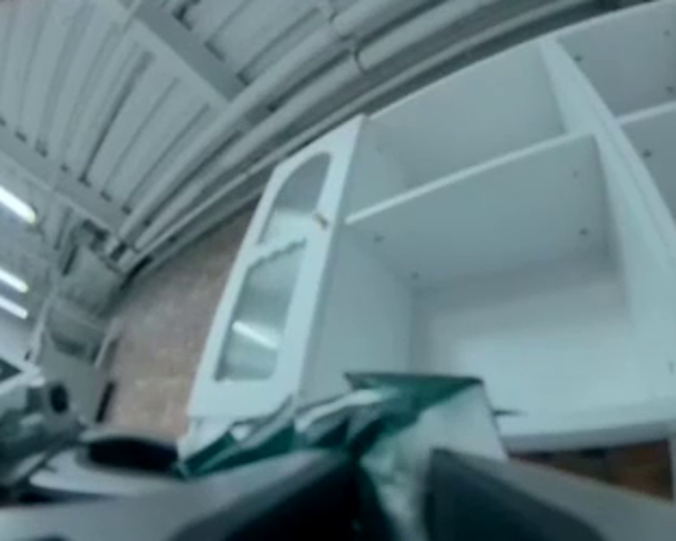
| more distant: the point at column 196, row 280 or the point at column 211, row 368 | the point at column 196, row 280 |
| the point at column 219, row 282 range from camera | 1.58 metres |
| the point at column 310, row 1 depth from viewpoint | 1.29 metres |
| more remote of the point at column 427, row 332 and the point at column 293, row 148 | the point at column 293, row 148 |
| d(the point at column 219, row 282, the point at column 427, row 332) | 1.23 metres |
| depth of the point at column 219, row 481 | 0.08 metres |
